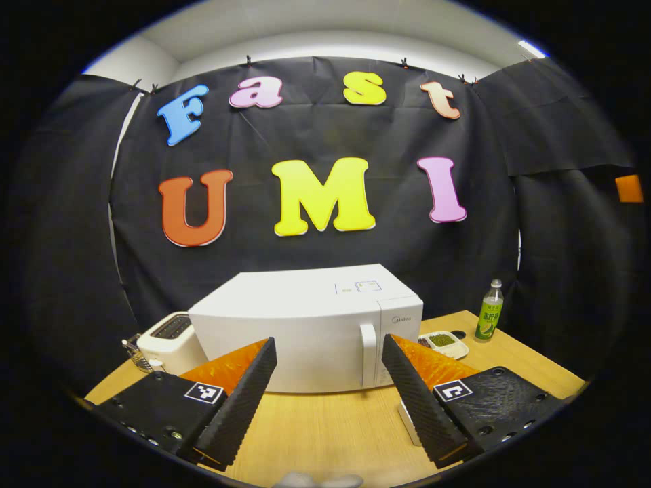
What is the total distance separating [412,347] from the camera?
0.115 m

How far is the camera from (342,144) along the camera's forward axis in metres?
0.716

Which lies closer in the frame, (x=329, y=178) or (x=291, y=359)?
(x=291, y=359)

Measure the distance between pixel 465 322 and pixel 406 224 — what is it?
17.26 inches

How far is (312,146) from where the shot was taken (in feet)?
2.316

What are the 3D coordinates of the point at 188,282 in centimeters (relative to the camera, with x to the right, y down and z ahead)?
(-48.7, 15.1, 65.1)

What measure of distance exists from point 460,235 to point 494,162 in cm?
40.6

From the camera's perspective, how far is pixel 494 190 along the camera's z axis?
2.152 feet

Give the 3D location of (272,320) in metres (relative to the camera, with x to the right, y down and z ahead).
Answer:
(-0.076, 0.124, 0.289)

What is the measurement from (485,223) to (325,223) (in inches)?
24.88

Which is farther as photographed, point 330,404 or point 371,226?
point 371,226

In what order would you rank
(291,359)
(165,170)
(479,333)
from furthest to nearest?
(165,170), (479,333), (291,359)

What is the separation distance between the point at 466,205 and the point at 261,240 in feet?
2.560

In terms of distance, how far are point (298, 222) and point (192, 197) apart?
40.4 centimetres

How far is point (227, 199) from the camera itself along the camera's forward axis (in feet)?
2.221

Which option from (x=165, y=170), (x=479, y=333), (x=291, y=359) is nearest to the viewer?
(x=291, y=359)

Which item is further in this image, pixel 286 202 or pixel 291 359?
pixel 286 202

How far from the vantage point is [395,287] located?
13.91 inches

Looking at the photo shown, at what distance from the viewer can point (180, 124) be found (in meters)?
0.609

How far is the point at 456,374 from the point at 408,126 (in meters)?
0.933

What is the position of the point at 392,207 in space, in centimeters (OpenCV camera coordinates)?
(24.0, -15.1, 73.7)

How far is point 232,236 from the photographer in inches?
26.89

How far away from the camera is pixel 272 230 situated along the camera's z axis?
2.321 feet
